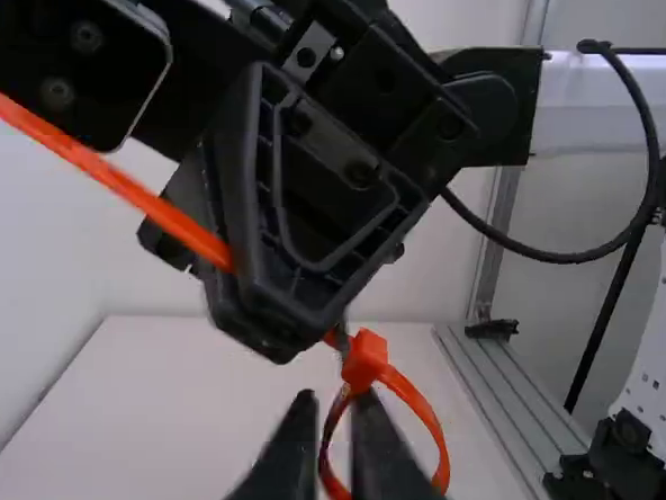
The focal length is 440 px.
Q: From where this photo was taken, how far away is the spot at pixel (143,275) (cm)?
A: 89.4 centimeters
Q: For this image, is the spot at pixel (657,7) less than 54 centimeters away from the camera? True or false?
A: False
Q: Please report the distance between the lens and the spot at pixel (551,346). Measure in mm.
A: 1014 millimeters
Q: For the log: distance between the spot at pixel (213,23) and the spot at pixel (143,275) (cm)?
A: 83.9 centimeters
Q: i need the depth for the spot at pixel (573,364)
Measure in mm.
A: 1036 millimeters
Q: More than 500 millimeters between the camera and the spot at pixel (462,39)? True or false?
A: True
